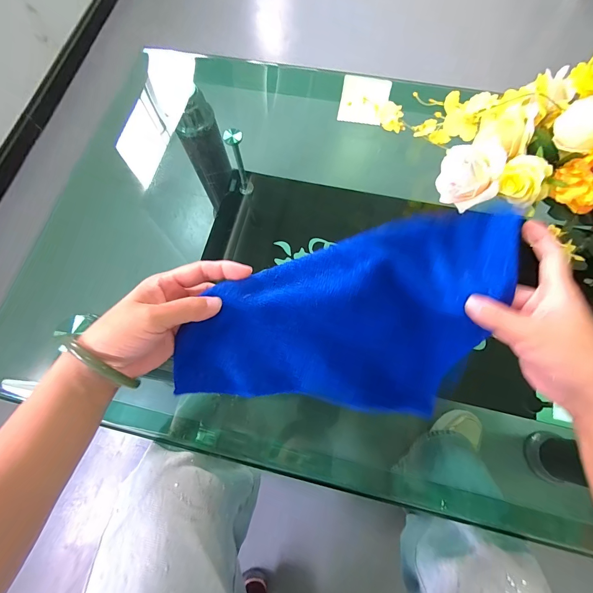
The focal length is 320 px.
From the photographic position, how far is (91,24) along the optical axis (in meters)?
1.38

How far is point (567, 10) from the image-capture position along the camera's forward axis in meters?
1.43

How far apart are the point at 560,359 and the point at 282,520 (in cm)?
78.7

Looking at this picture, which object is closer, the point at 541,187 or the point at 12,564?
the point at 12,564

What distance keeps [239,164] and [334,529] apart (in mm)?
858

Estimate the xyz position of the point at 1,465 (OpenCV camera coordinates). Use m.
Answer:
(-0.203, 0.117, 0.223)

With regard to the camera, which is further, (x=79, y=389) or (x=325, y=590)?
(x=325, y=590)

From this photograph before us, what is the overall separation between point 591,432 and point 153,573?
15.70 inches

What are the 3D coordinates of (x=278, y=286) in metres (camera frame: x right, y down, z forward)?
(-0.016, -0.009, 0.290)

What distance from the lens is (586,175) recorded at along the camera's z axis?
0.40 meters

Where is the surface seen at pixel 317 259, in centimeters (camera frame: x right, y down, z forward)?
(1.9, -3.5, 30.3)

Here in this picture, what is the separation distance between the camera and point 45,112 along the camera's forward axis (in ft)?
4.21

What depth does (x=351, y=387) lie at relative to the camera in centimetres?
33.6

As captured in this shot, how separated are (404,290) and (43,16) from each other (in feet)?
5.55

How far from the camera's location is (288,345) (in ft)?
0.98

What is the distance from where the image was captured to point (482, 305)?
11.15 inches

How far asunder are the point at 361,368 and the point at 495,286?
14.6 cm

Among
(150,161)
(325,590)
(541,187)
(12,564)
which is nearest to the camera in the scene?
(12,564)

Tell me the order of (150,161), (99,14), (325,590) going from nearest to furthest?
(325,590), (99,14), (150,161)

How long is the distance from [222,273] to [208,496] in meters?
0.29

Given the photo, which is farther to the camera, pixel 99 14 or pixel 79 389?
pixel 99 14

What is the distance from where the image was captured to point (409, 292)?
0.30m

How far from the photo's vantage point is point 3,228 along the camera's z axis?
1.23 metres
